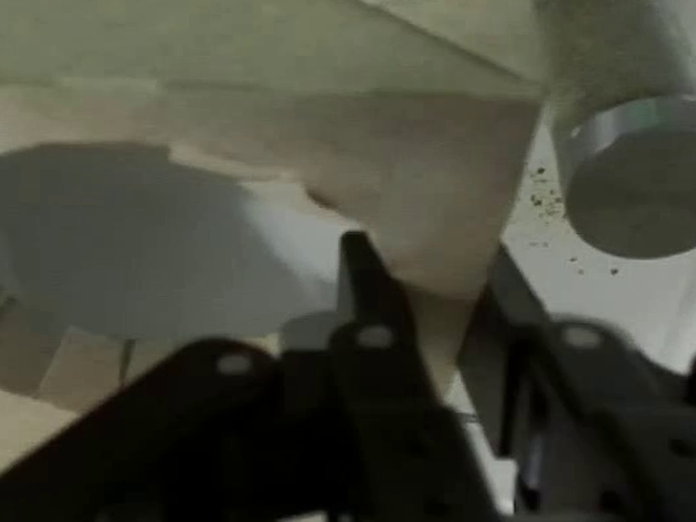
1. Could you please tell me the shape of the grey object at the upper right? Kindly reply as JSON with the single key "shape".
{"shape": "cylinder"}
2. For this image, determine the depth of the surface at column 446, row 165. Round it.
13 cm.
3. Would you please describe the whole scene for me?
This is a close, somewhat blurry view with dark gripper fingers at the bottom, around the corner of a pale tan, paper-like or cardboard-like object. A large rounded opening shows grey and white on the left. On the right, a grey object with a round end is near a white surface scattered with small dark specks.
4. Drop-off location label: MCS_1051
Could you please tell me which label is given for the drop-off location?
The drop-off location label is MCS_1051.
